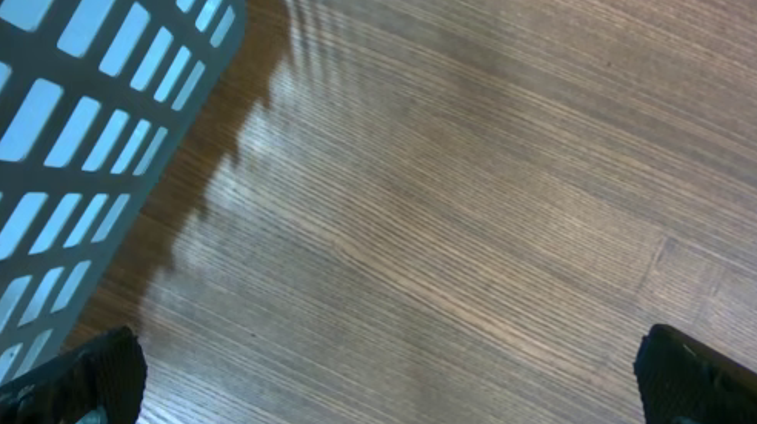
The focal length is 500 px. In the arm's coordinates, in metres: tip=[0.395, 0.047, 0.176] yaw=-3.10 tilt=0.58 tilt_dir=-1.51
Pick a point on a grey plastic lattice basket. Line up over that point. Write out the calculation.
Grey plastic lattice basket: at (73, 2)
Where the gripper would land: (396, 280)
Gap right in the picture ≈ -0.090 m
Gap up in the picture ≈ 0.088 m
Picture right, in the arm's axes = (cos(yaw), sin(yaw)) = (cos(-3.10), sin(-3.10)) = (-0.999, -0.042)
Picture up, in the arm's axes = (-sin(yaw), cos(yaw)) = (0.042, -0.999)
Move = gap right * picture right + gap up * picture up = -0.090 * (-0.999, -0.042) + 0.088 * (0.042, -0.999) = (0.094, -0.084) m
Goal = tip + move = (0.395, 0.047) + (0.094, -0.084) = (0.489, -0.037) m
Length of the move = sqrt(0.094^2 + (-0.084)^2) = 0.126 m
Lined up already (within 0.02 m)? 0.126 >= 0.02, so no
